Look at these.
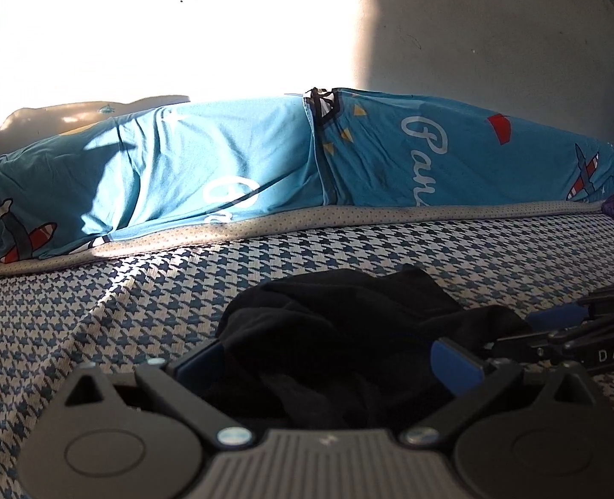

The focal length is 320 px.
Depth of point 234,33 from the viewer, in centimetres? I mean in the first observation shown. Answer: Around 39.9 centimetres.
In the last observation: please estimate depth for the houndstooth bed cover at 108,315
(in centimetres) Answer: It's 27.9 centimetres away.
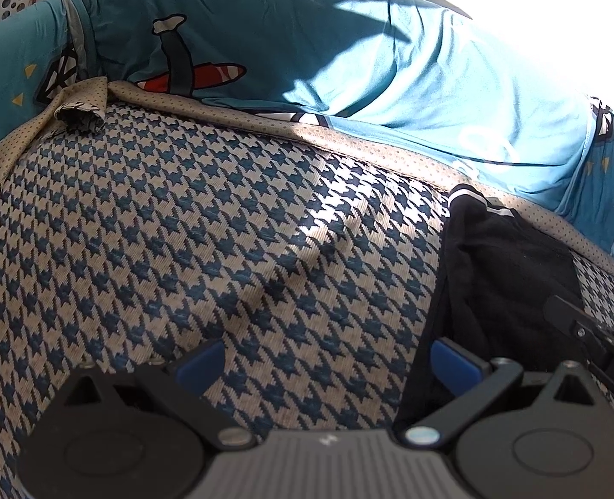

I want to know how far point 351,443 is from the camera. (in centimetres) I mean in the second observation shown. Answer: Somewhere near 5.4 centimetres.
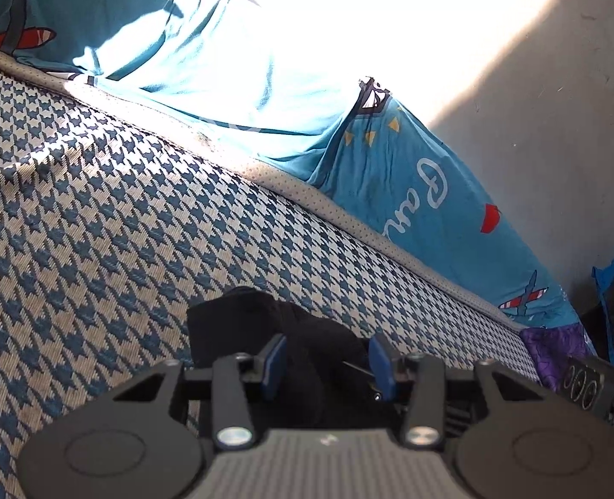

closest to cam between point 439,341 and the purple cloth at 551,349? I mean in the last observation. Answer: Looks like point 439,341.
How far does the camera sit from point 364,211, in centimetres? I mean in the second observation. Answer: About 26.4 centimetres from the camera.
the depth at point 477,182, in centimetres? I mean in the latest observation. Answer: Approximately 50.5 centimetres.
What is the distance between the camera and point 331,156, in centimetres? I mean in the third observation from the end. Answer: It's 42.3 centimetres away.
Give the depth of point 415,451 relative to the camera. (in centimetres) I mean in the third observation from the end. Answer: About 5.3 centimetres from the camera.
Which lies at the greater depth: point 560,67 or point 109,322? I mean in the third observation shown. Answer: Point 560,67 is more distant.
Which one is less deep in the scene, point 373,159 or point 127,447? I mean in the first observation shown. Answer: Point 127,447 is closest.
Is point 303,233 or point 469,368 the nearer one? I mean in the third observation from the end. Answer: Point 469,368 is closer to the camera.
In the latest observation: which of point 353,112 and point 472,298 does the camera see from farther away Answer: It's point 472,298.
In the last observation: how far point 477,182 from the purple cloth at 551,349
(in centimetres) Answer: About 52.2 centimetres, straight-line.
